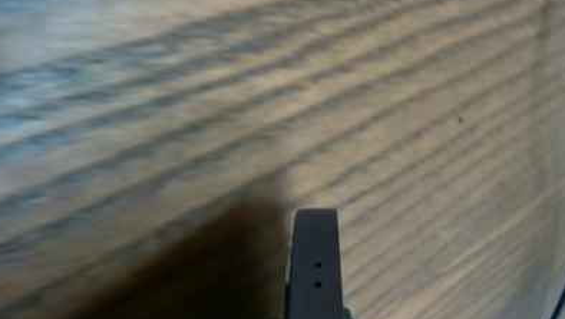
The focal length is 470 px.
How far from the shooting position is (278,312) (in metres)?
0.109

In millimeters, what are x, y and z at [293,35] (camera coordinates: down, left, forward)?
(-24, -2, 91)

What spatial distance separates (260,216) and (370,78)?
41 mm

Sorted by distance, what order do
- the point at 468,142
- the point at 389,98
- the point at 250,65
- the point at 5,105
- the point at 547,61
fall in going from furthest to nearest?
1. the point at 547,61
2. the point at 468,142
3. the point at 389,98
4. the point at 250,65
5. the point at 5,105

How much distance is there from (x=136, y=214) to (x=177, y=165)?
0.010 metres

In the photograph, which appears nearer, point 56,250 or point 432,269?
point 56,250

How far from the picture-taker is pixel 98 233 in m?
0.076

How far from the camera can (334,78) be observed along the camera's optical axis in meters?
0.101

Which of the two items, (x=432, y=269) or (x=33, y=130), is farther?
(x=432, y=269)

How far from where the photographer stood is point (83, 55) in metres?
0.068

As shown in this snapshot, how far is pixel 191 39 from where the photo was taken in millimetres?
78

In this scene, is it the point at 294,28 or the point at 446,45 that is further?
the point at 446,45

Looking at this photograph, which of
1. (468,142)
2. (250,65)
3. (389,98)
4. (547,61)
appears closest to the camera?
(250,65)

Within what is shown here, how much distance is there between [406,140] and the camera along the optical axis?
4.91 inches

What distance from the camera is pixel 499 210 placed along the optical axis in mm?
181

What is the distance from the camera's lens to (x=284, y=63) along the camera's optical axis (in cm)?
9.1

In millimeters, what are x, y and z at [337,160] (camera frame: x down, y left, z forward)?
(0, -13, 109)

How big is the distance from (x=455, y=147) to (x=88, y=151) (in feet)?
0.360

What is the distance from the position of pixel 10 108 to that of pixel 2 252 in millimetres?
20

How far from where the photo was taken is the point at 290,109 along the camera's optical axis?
0.095m

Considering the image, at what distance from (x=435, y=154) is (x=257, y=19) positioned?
0.076 metres

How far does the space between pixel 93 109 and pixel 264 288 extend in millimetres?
54

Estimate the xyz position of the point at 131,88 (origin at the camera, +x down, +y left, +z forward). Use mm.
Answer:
(-11, 23, 73)
